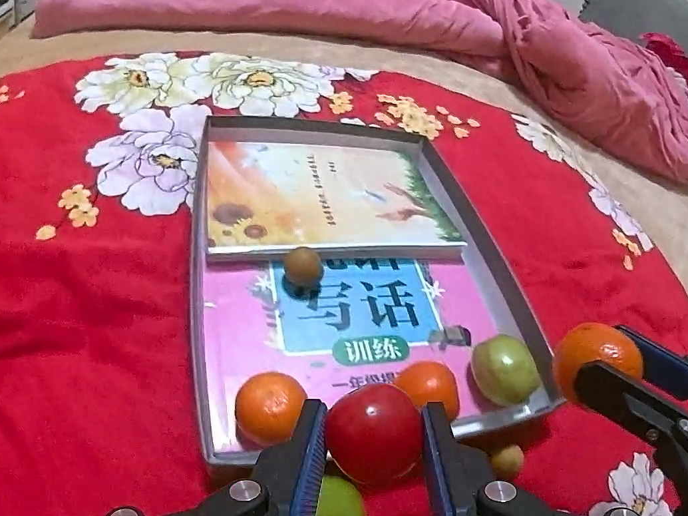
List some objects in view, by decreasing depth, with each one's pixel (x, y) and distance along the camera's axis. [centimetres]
gray tray: [506, 306]; 30.8 cm
pink book: [367, 320]; 27.3 cm
small brown fruit: [303, 265]; 25.9 cm
green fruit: [504, 369]; 24.0 cm
small brown fruit: [506, 463]; 23.1 cm

